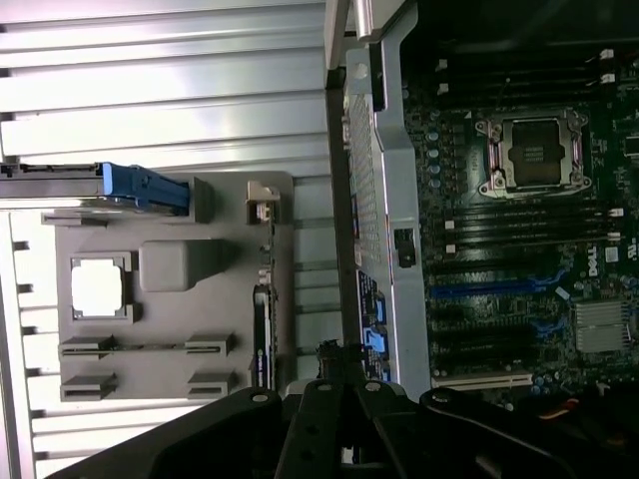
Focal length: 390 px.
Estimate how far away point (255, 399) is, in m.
0.10
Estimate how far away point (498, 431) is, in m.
0.09
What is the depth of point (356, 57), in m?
0.21
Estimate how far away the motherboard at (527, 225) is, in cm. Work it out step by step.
Physical size ≈ 30.2 cm
Opposite edges: (520, 56), (535, 397)
Apparent size = √((535 − 520)² + (397 − 56)²) = 341 px
Depth = focal length × physical size / apparent size = 390 × 30.2 / 341 = 34.5 cm
